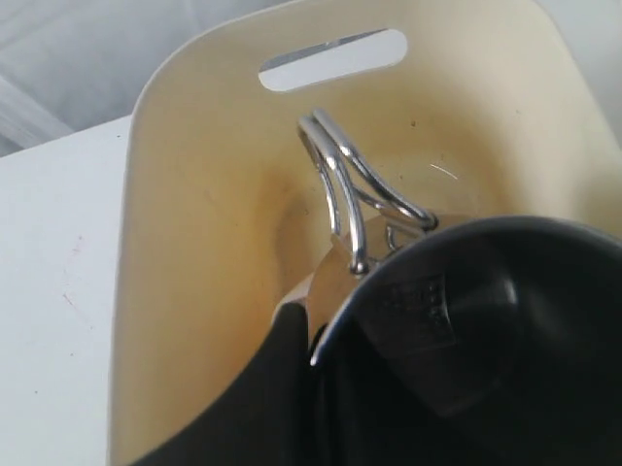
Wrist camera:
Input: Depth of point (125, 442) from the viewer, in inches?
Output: Somewhere near 6.1 inches.
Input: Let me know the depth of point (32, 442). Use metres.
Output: I'd estimate 0.315 metres.
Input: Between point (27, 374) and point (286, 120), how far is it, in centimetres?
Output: Close to 25.4 centimetres.
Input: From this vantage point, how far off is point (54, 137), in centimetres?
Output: Point (54, 137) sits about 50.6 centimetres away.
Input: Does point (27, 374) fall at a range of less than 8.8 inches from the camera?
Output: no
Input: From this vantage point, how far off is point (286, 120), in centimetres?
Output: Depth: 28.5 centimetres.
